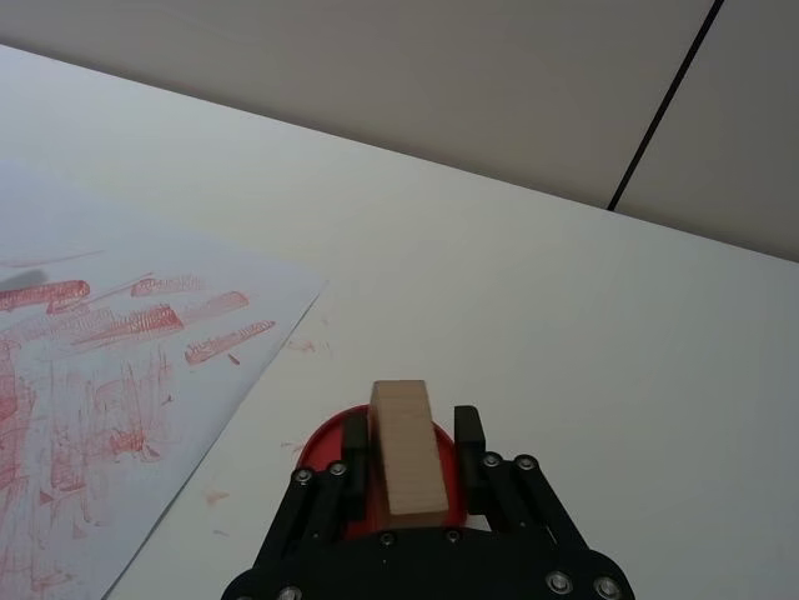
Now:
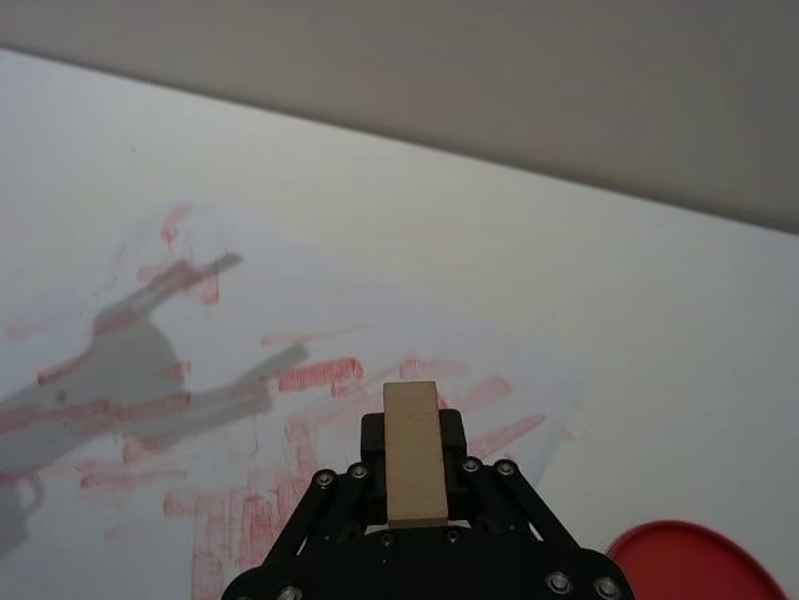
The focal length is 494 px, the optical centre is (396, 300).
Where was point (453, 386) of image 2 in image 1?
[189, 300]
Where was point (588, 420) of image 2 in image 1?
[320, 325]
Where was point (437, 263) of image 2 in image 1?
[193, 196]
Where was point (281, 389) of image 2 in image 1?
out of view
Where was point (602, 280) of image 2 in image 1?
[353, 211]
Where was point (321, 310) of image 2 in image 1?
[53, 237]
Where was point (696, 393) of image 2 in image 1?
[421, 298]
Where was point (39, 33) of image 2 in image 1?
out of view
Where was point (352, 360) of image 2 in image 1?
[80, 282]
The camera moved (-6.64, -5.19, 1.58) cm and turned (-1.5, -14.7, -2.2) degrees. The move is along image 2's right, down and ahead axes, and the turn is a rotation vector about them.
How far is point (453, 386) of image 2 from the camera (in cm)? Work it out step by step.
Match in image 1: (189, 300)
Lens distortion: small
Corrected for the turn = (189, 300) rotated by (1.5, 14.7, 2.2) degrees = (327, 282)
Disparity in x = 327 − 453 = -126 px
Pixels from centre = 327 − 396 = -69 px
Depth = (focal length × move right − pixels from centre × move ahead) ÷ disparity = (494 × (-6.64) − (-69) × 1.58) ÷ (-126) = (-3280.16 − (-109.02)) ÷ (-126) = -3171.14 ÷ (-126) = 25.2 cm
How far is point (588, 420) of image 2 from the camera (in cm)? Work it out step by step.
Match in image 1: (320, 325)
Lens distortion: small
Corrected for the turn = (320, 325) rotated by (1.5, 14.7, 2.2) degrees = (447, 311)
Disparity in x = 447 − 588 = -141 px
Pixels from centre = 447 − 396 = 51 px
Depth = (focal length × move right − pixels from centre × move ahead) ÷ disparity = (494 × (-6.64) − 51 × 1.58) ÷ (-141) = (-3280.16 − 80.58) ÷ (-141) = -3360.74 ÷ (-141) = 23.8 cm
